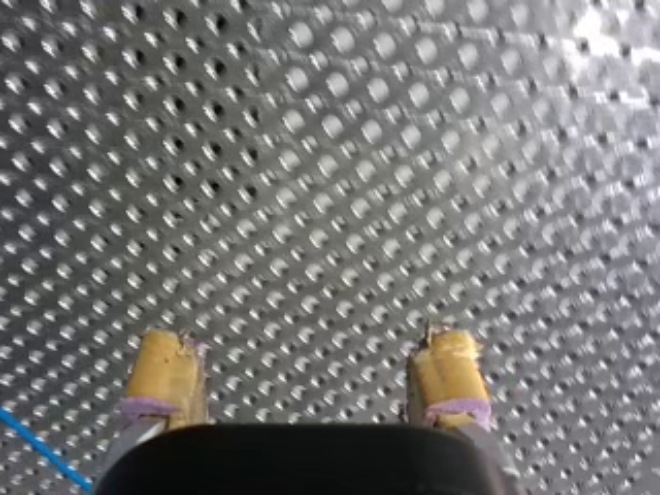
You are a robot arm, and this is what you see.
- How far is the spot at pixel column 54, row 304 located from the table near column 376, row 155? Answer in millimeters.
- About 203 mm
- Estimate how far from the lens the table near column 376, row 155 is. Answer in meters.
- About 0.317 m
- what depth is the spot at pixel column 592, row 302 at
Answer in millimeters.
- About 343 mm
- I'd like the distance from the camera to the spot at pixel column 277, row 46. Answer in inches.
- About 11.8 in
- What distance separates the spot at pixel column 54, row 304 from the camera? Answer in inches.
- About 13.9 in
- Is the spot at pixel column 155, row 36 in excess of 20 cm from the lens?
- Yep
